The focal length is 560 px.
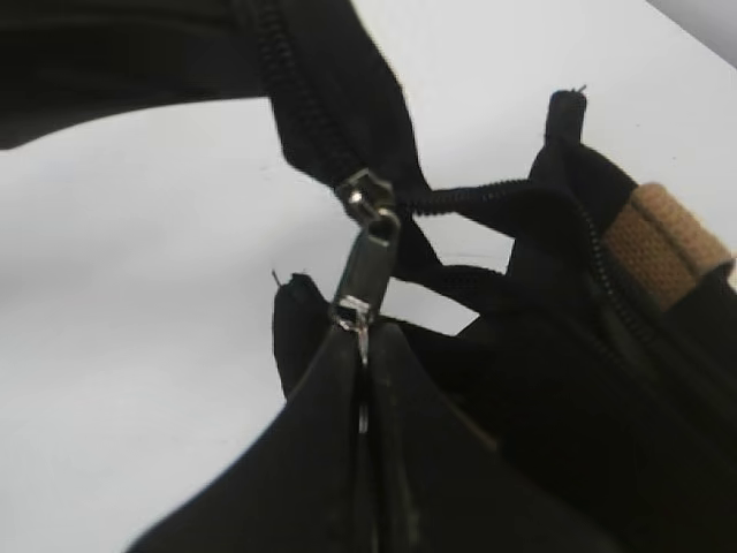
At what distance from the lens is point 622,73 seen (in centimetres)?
41.6

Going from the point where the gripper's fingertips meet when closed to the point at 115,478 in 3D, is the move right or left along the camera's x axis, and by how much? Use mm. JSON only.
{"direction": "left", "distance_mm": 139}

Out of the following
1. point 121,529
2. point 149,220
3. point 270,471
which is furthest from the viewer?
point 149,220

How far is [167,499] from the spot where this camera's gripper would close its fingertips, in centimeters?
23.5

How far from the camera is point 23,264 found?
15.74 inches

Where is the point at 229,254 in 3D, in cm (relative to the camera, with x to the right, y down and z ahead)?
(-9.4, -0.1, 37.6)

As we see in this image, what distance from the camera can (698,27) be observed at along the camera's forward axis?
0.48 metres

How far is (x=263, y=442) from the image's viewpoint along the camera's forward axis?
78 mm

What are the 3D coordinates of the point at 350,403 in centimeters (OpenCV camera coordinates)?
(-0.3, 2.3, 8.8)

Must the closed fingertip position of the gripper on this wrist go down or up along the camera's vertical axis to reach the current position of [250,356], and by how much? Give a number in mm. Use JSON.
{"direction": "down", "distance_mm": 35}

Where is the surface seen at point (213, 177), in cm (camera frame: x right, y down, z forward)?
(-11.4, -5.6, 41.1)

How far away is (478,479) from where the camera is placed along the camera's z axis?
0.07 meters

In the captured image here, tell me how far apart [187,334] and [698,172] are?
339mm

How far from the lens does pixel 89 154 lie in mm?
446

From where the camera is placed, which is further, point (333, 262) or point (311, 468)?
point (333, 262)

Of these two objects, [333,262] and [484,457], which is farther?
[333,262]

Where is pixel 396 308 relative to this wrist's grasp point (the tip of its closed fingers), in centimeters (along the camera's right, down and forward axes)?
(1.7, 0.7, 22.1)

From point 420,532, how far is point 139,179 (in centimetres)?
41.5

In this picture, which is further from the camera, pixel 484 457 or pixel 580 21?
pixel 580 21

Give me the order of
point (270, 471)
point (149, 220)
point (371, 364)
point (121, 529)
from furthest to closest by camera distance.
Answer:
point (149, 220) > point (121, 529) > point (371, 364) > point (270, 471)

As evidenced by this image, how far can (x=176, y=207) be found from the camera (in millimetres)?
403

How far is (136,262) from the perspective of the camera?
384 mm

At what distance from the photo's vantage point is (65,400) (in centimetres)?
34.1

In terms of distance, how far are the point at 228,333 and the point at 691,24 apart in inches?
17.81

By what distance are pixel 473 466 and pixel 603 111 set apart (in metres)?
0.39

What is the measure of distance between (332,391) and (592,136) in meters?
0.36

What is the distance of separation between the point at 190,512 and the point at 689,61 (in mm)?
467
